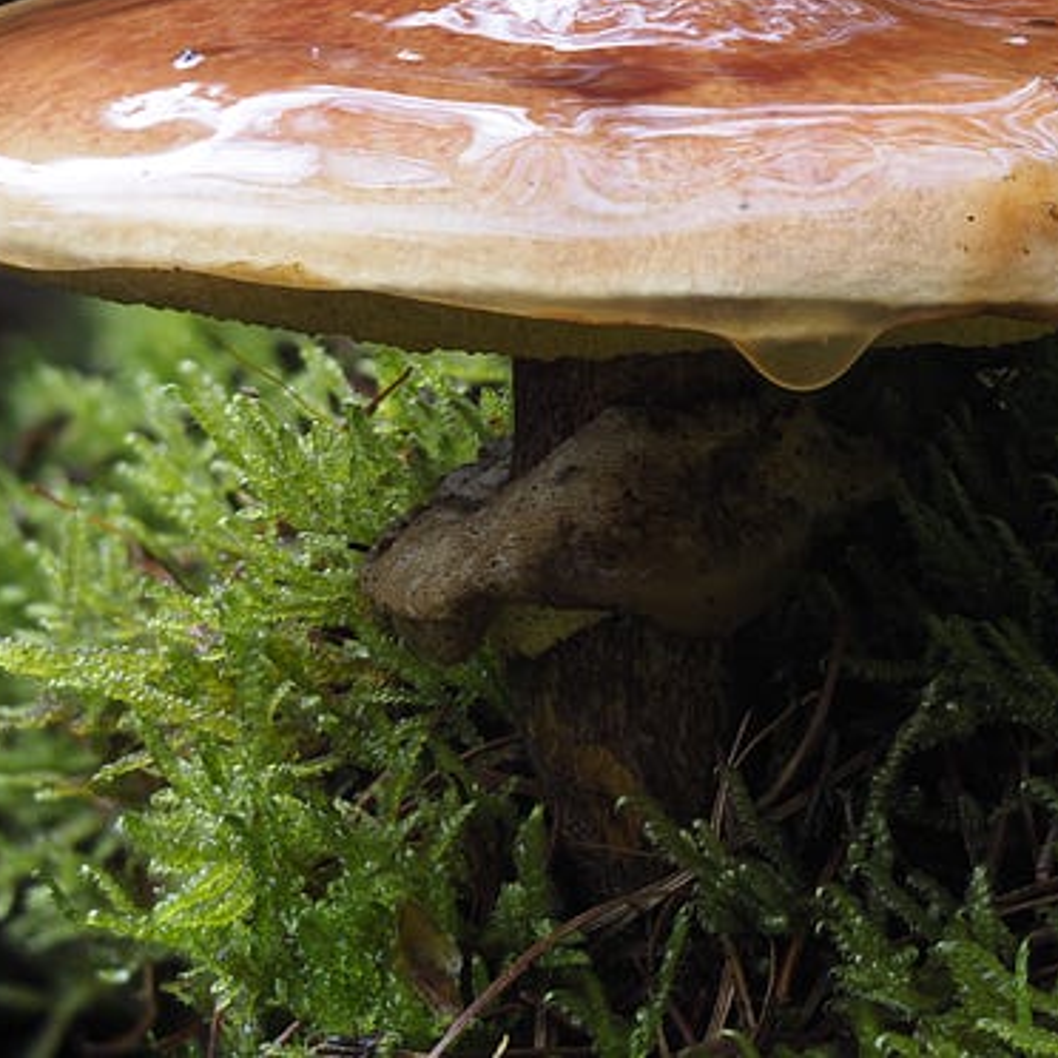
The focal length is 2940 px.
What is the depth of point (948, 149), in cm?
14.6
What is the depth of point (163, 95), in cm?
15.2
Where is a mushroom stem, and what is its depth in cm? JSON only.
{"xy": [624, 573], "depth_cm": 17.0}
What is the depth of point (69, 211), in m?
0.15
